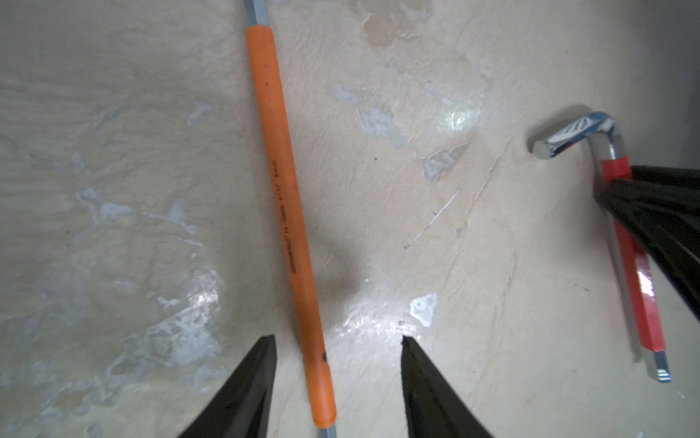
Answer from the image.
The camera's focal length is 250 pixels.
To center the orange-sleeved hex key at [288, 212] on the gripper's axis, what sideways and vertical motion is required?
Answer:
The gripper should go 18 mm to the left and 44 mm up.
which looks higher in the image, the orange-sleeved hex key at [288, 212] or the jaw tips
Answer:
In the image, the orange-sleeved hex key at [288, 212] appears higher than the jaw tips.
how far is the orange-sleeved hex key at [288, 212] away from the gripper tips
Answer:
About 54 mm straight-line.
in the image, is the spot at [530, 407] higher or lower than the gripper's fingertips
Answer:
In the image, the spot at [530, 407] appears lower than the gripper's fingertips.
